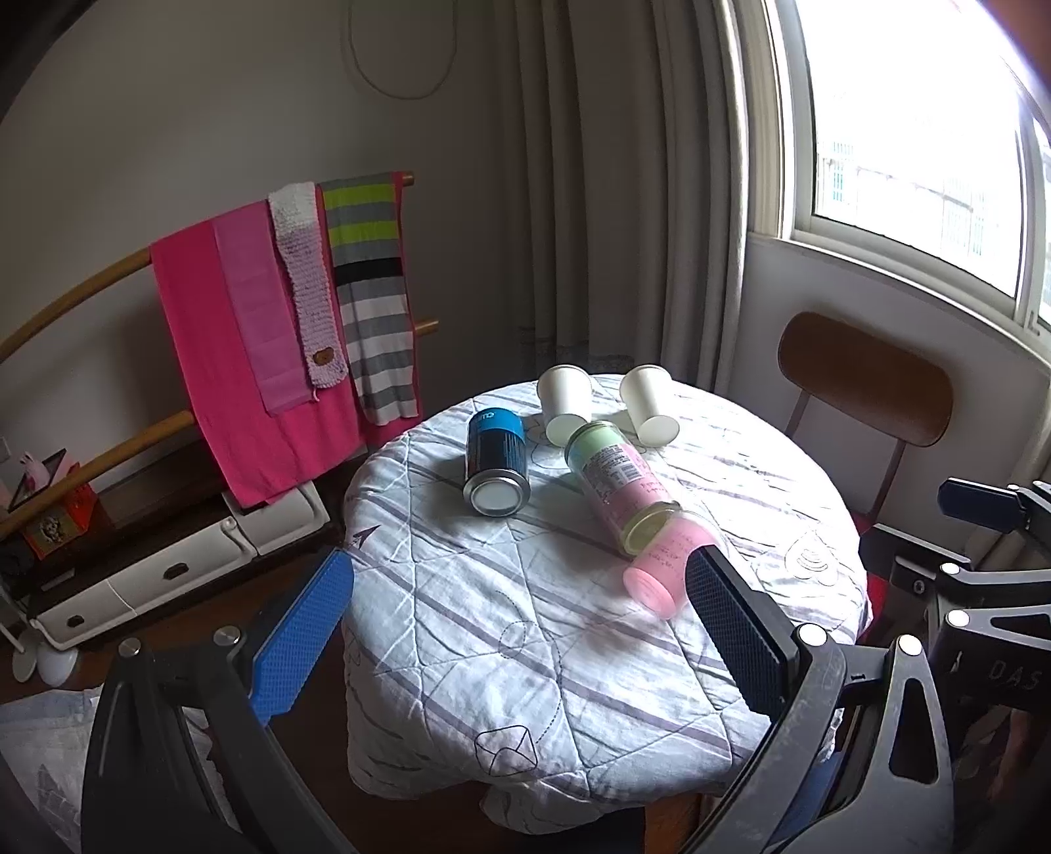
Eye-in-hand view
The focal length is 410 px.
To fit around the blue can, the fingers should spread 0.059 metres.
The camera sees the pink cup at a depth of 0.264 metres.
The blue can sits 0.371 metres from the camera.
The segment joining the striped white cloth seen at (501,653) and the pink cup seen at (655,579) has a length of 0.126 metres.
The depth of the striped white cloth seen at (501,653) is 0.272 metres.
